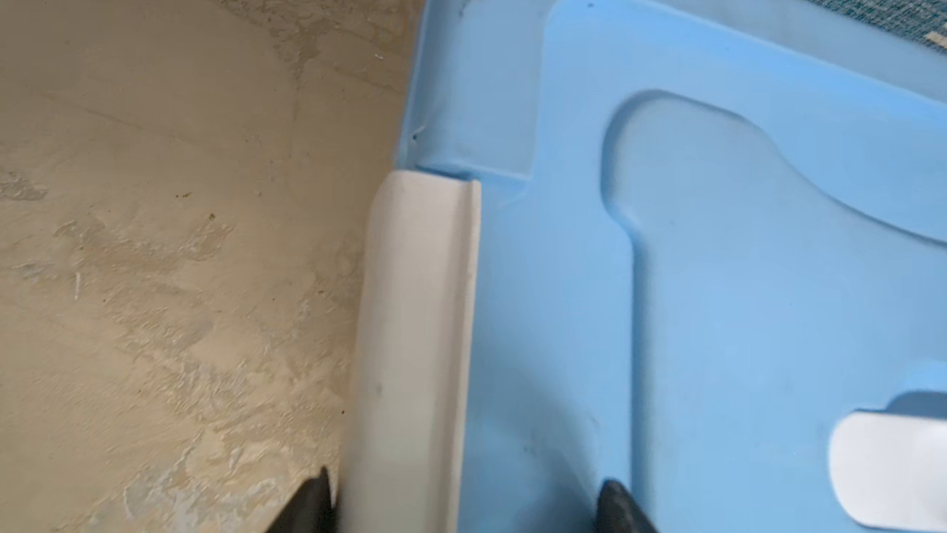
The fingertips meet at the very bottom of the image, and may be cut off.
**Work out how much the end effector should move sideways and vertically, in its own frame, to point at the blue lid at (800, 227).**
Go 8.9 cm to the right and 3.2 cm up.

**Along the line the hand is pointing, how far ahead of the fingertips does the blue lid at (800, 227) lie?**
5.2 cm from the fingertips.

